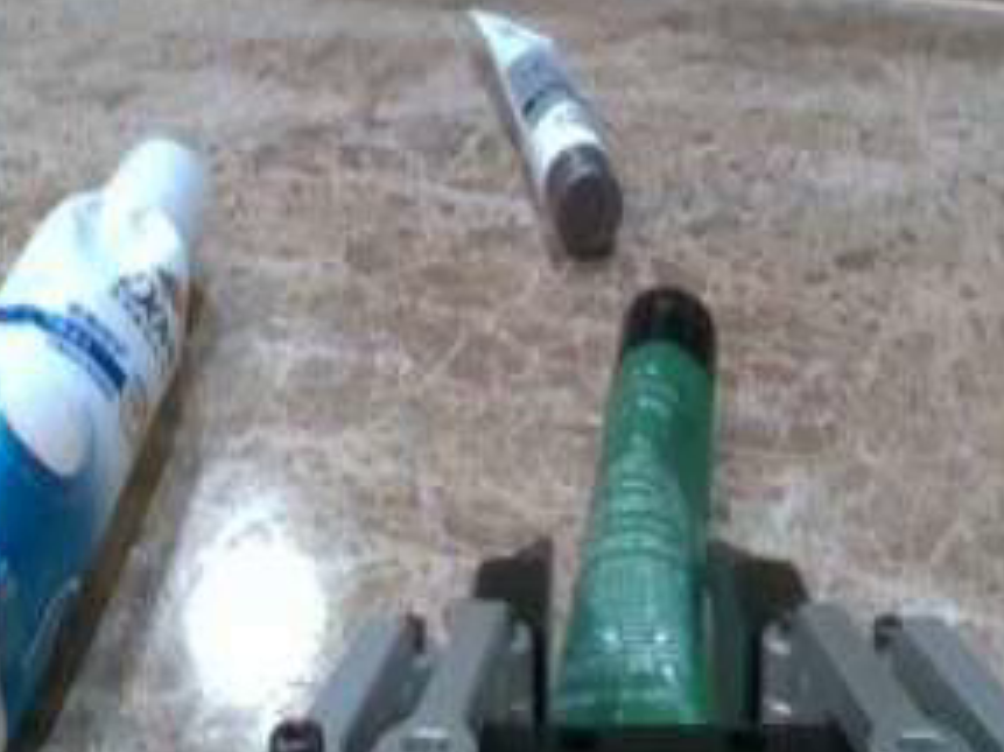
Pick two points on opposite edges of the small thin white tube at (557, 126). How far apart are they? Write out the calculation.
Real size ≈ 2.5 cm
Edge pixels: (516, 144), (593, 111)
Size in pixels = √((593 − 516)² + (144 − 111)²) = 84 px
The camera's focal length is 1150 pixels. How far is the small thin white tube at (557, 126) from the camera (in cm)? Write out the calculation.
Distance from the camera = focal length × real size / size in pixels = 1150 × 2.5 / 84 = 34.2 cm
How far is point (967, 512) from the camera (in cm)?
27.2
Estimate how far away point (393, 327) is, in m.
0.305
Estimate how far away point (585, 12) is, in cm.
44.6
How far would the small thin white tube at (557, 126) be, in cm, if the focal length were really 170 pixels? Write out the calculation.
Distance from the camera = focal length × real size / size in pixels = 170 × 2.5 / 84 = 5.1 cm
